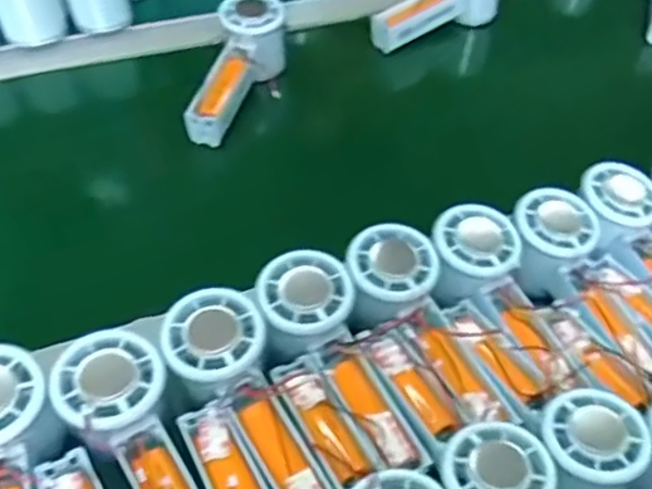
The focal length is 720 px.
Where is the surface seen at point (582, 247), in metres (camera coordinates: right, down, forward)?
(0.170, 0.002, 0.469)

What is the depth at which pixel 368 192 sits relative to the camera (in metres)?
1.054

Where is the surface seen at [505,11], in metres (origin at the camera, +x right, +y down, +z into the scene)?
(0.234, -0.302, 0.935)

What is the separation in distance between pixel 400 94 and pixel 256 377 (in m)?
0.672

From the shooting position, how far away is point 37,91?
0.739 metres

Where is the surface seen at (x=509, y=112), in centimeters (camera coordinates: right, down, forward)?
(25.3, -18.2, 98.8)

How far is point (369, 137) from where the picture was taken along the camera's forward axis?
40.69 inches

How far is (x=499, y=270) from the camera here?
449 millimetres

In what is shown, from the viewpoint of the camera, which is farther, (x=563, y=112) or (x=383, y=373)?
(x=563, y=112)

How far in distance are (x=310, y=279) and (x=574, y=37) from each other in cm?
64.0

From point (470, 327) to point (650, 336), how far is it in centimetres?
11.5

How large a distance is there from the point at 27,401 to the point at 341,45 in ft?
2.334

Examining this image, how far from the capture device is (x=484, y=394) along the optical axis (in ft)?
1.379

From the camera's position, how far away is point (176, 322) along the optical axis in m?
0.416

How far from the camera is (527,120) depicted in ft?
3.225

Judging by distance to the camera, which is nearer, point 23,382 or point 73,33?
point 23,382

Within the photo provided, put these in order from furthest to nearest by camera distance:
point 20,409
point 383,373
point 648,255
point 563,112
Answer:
point 563,112
point 648,255
point 383,373
point 20,409

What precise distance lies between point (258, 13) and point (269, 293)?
1.028 ft

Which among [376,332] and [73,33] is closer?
[376,332]

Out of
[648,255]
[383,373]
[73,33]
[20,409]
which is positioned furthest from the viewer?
[73,33]

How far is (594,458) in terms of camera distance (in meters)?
0.363

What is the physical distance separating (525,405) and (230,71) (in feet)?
1.243

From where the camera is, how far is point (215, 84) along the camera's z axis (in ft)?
2.037
